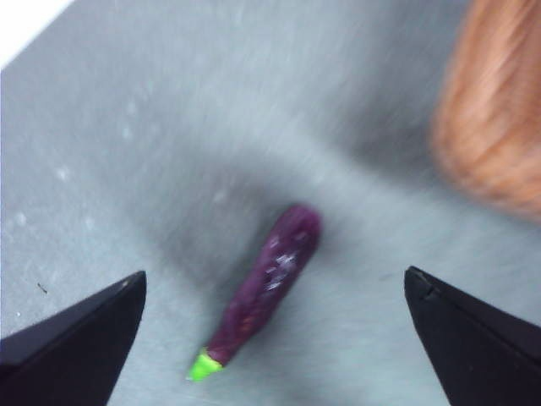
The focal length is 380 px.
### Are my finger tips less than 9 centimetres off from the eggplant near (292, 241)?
no

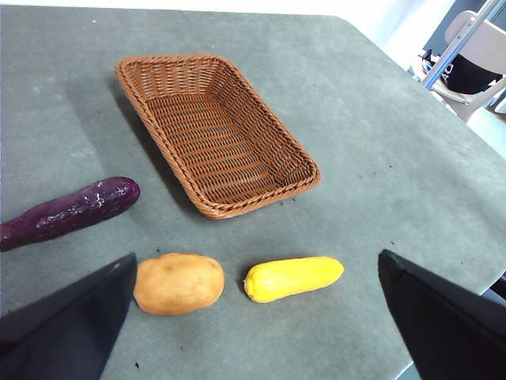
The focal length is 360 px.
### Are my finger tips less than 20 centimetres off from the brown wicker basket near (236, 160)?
no

